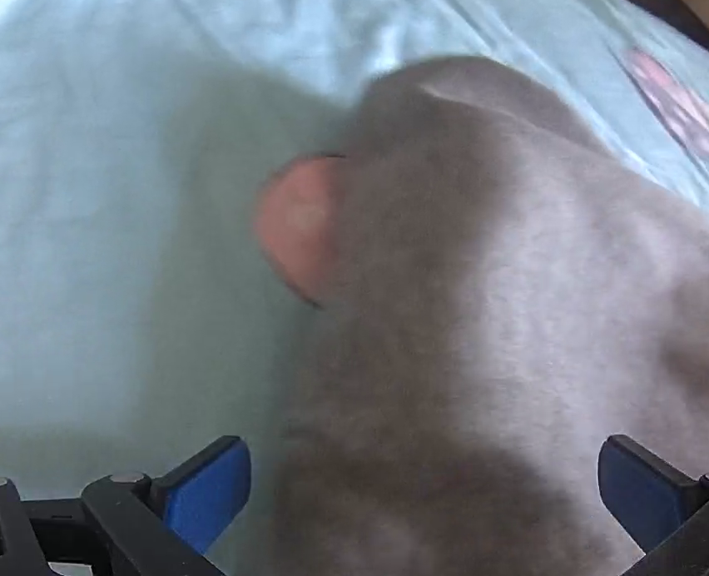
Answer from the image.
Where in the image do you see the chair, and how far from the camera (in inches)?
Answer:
Not in this picture
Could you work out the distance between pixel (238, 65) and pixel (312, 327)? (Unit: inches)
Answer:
5.3
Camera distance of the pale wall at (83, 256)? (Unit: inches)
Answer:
No pale wall in this image
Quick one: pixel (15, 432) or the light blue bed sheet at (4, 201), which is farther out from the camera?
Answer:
light blue bed sheet at (4, 201)
